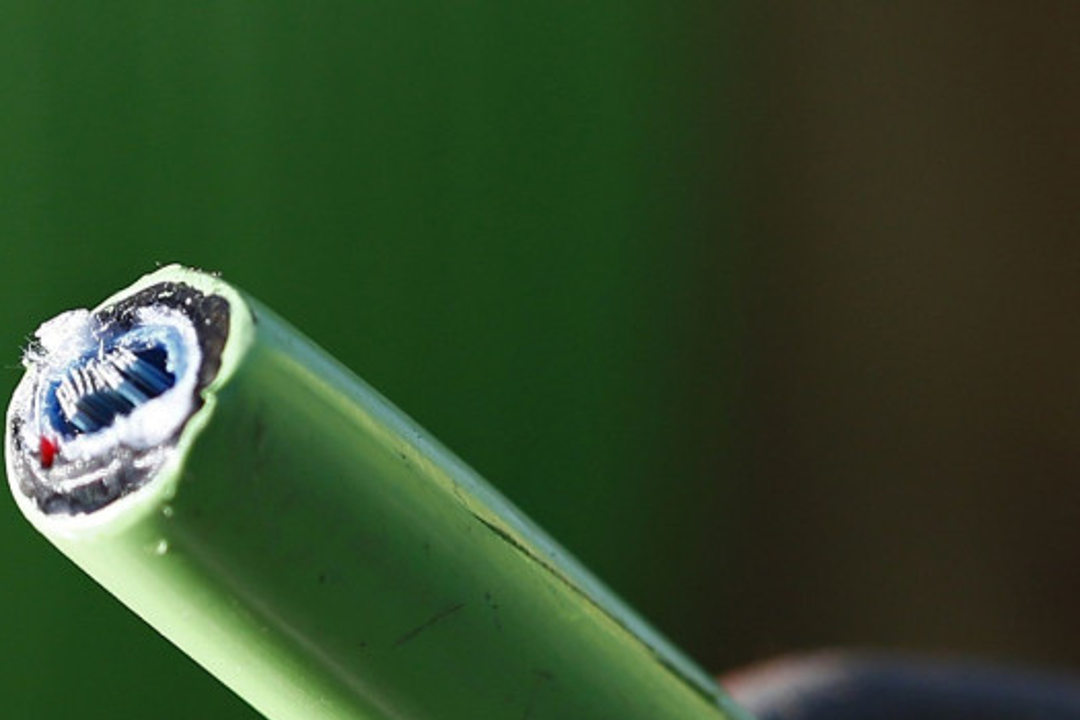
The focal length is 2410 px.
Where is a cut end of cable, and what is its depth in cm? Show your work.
Pixel: (114, 391)
Opposite edges: (23, 500), (208, 278)
Apparent span = √((208 - 23)² + (500 - 278)²) = 289 px
Physical span ≈ 1.1 cm
Distance from the camera = focal length · physical span / apparent span = 2410 · 1.1 / 289 = 9.2 cm
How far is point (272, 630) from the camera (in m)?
0.092
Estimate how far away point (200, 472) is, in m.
0.089
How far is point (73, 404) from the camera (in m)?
0.097
